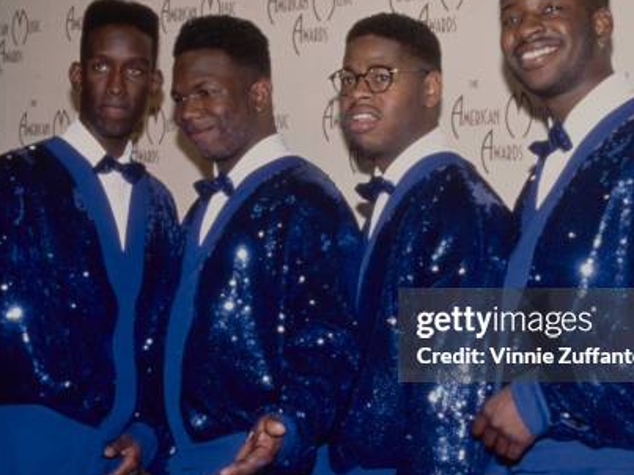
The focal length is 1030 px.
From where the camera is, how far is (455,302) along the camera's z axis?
5.95 feet

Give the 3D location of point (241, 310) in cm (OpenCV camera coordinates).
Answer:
(-15, 14, 201)

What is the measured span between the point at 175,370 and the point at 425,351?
544 millimetres

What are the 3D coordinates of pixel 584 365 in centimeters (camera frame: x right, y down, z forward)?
(42, 20, 160)

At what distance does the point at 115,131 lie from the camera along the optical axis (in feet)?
7.60

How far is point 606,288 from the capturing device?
5.32 feet

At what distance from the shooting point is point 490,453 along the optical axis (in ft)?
6.04

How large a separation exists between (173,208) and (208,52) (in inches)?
17.6

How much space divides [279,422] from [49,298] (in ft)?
2.03

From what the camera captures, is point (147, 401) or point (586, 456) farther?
point (147, 401)

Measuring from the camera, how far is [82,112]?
2.35m

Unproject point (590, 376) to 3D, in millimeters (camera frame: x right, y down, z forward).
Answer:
(422, 215, 1590)

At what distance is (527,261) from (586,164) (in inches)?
7.5

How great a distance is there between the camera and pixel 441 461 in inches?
69.4

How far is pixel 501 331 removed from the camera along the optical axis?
70.4 inches

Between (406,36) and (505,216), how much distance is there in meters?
0.45

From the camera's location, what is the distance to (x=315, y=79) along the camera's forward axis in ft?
9.22

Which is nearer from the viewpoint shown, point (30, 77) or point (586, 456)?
point (586, 456)

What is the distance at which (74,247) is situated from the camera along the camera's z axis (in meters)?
2.17

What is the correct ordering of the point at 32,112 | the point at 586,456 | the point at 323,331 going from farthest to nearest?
the point at 32,112
the point at 323,331
the point at 586,456

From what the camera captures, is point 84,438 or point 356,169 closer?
point 84,438

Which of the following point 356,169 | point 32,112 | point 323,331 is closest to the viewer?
point 323,331

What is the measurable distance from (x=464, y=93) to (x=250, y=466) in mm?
1214
